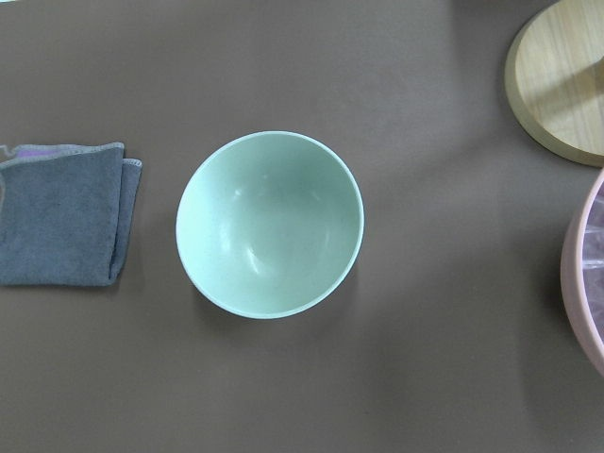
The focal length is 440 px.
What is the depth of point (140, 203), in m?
0.387
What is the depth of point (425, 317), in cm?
33.1
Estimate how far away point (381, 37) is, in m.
0.388
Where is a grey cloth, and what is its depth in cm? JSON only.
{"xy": [61, 214], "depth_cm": 38.7}
